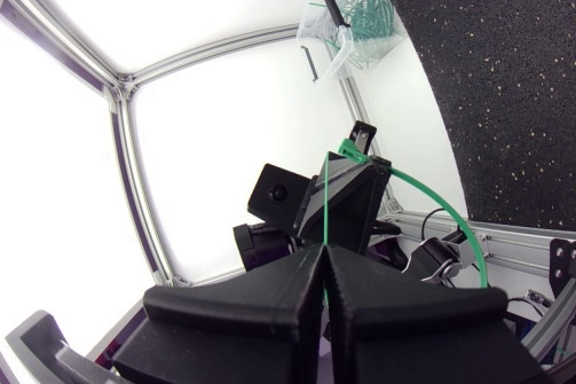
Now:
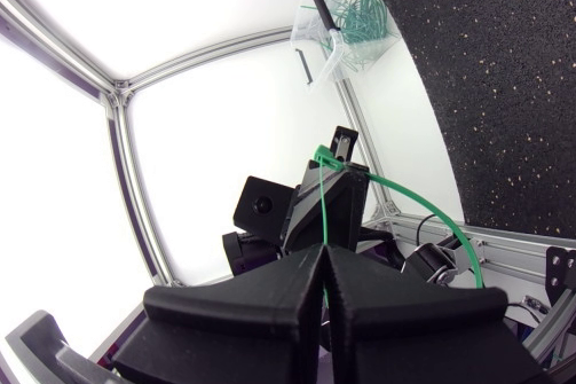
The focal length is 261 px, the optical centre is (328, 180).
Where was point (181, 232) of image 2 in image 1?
[183, 227]
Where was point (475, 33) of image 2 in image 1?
[481, 33]
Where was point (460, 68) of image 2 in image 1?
[466, 66]
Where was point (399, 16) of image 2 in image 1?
[405, 15]
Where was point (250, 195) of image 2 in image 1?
[266, 182]
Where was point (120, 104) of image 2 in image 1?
[124, 98]
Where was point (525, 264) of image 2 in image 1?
[528, 257]
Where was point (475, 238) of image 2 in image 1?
[479, 233]
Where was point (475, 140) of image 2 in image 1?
[480, 136]
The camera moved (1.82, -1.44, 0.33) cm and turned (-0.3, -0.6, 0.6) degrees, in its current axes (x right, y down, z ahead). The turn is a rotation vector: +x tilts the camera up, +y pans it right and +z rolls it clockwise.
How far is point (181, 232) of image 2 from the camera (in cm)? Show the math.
In image 1: (183, 227)
Lens distortion: too large to triangulate
Depth ≈ 71.3 cm
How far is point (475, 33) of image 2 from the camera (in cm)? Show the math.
In image 1: (481, 33)
Lens distortion: too large to triangulate
Depth ≈ 30.9 cm
